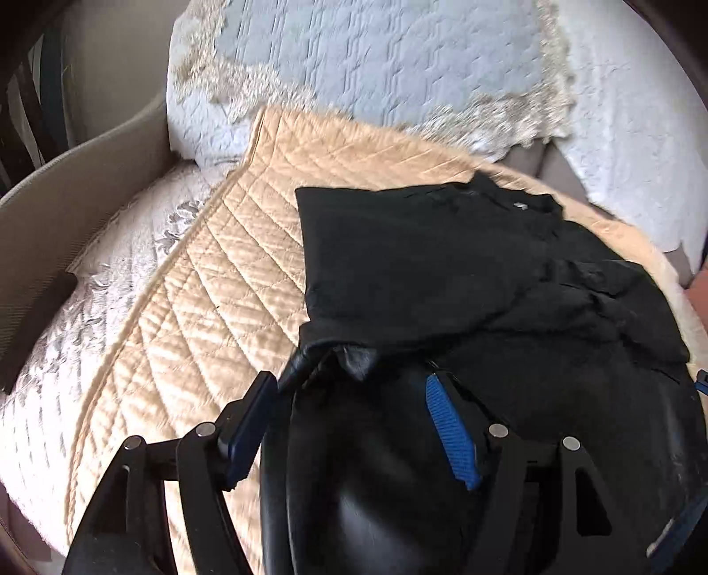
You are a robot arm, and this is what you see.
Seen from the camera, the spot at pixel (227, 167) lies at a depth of 13 inches.
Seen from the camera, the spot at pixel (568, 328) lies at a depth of 7 inches.
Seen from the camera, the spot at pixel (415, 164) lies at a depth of 13 inches.
